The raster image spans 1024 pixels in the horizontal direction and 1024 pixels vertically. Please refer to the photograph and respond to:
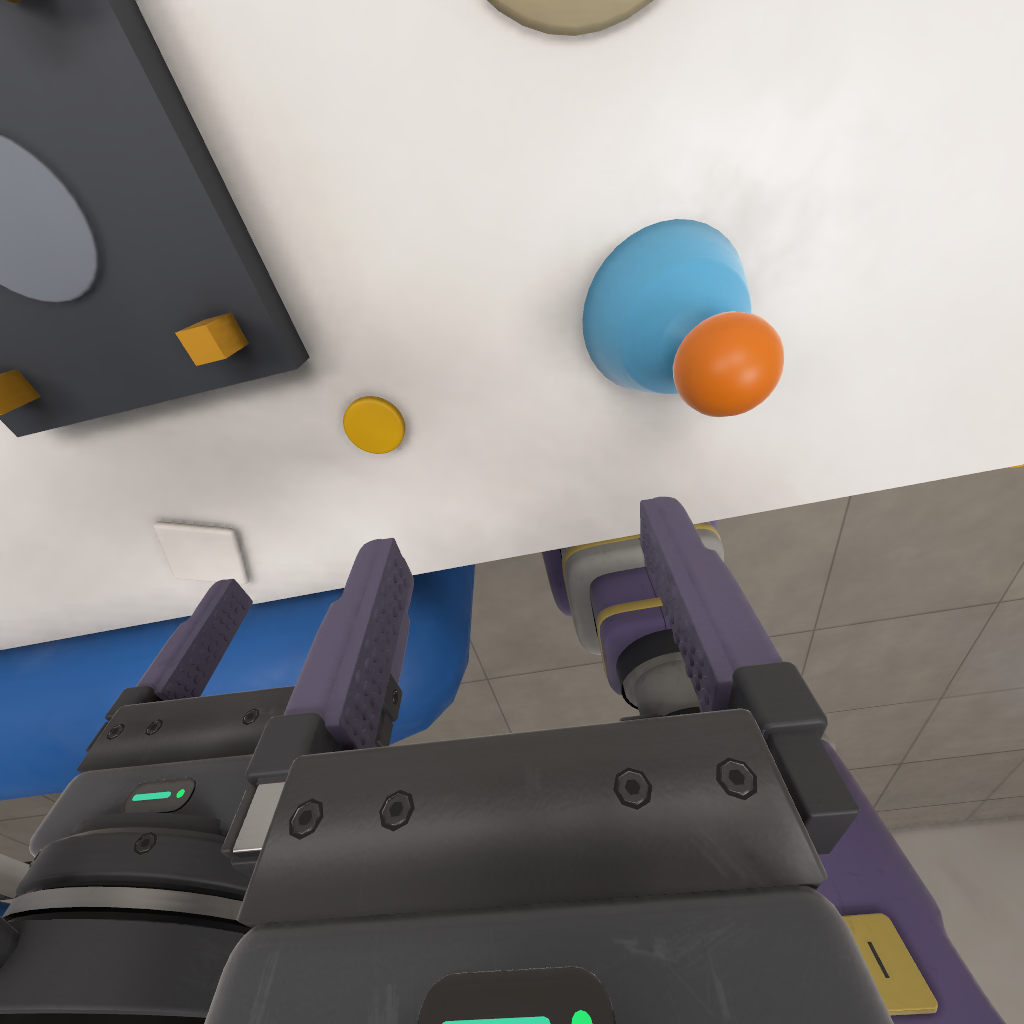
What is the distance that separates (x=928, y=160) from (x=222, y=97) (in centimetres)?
28.9

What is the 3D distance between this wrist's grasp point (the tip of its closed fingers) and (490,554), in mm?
187

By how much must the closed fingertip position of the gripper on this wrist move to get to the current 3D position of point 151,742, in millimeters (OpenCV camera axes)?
(-107, 59, 1)

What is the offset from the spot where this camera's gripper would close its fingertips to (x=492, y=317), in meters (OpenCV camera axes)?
(-0.012, -0.105, 0.093)

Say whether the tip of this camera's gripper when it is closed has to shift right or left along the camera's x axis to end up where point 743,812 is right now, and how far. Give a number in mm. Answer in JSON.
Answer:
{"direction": "right", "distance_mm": 26}

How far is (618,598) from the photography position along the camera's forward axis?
529 mm

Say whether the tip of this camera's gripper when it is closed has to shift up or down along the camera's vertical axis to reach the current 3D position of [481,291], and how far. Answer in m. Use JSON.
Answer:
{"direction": "up", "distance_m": 0.114}

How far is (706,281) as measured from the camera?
17.7 centimetres

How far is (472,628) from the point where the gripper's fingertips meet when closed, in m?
1.48

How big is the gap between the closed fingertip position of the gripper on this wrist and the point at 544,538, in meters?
0.18

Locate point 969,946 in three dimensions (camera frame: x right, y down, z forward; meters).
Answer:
(2.340, 2.223, 2.296)

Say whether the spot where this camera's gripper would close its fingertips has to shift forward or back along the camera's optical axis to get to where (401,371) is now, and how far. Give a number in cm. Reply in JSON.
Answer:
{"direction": "forward", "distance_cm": 10.8}

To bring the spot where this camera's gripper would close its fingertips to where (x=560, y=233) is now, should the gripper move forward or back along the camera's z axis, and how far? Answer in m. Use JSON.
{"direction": "forward", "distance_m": 0.072}

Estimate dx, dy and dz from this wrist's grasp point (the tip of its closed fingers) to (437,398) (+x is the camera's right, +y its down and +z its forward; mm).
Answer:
(-43, -71, 117)

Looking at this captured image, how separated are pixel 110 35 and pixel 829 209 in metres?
0.28

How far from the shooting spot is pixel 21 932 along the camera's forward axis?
0.281 feet

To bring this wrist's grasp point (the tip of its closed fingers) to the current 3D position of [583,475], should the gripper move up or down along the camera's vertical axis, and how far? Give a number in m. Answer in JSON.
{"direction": "up", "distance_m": 0.031}

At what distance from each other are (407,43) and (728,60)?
0.397 feet

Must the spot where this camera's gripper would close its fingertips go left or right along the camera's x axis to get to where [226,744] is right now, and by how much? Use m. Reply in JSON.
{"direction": "left", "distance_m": 0.082}

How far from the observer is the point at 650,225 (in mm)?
201
